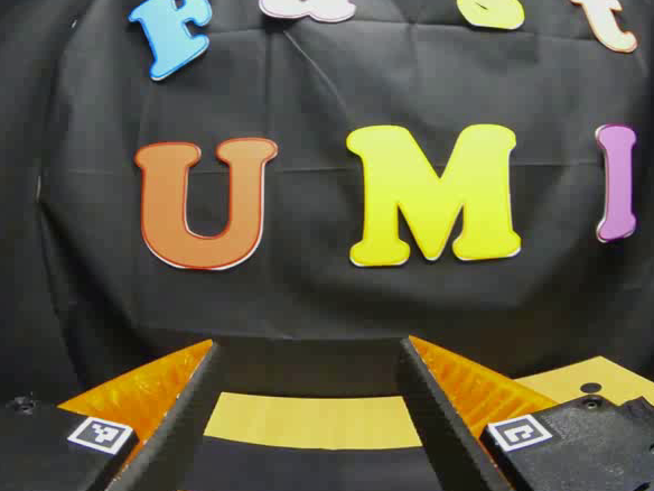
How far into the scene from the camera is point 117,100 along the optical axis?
669 mm

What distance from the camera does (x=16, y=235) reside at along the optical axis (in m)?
0.592

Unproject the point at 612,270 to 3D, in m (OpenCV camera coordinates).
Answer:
(0.656, 0.093, 0.636)

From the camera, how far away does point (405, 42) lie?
626mm

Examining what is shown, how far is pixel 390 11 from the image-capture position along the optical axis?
62.7 centimetres

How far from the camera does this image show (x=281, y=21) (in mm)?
643

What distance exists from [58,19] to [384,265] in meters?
1.102

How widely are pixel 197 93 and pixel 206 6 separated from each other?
295 millimetres

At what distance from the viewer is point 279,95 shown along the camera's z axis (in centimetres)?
66.3

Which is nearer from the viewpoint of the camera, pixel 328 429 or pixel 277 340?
pixel 328 429

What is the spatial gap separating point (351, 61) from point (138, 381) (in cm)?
72.0

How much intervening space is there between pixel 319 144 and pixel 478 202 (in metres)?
0.333

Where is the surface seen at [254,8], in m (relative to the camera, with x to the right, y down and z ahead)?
(-0.166, -0.615, 0.645)

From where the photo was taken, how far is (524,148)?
2.029 ft

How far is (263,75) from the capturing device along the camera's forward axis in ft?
2.183

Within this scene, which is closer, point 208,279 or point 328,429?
point 328,429

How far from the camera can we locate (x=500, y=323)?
659mm

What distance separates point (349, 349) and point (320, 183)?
37.4 centimetres

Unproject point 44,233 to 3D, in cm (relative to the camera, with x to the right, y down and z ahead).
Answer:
(-67.2, -0.6, 66.3)

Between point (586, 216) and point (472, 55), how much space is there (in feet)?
1.480
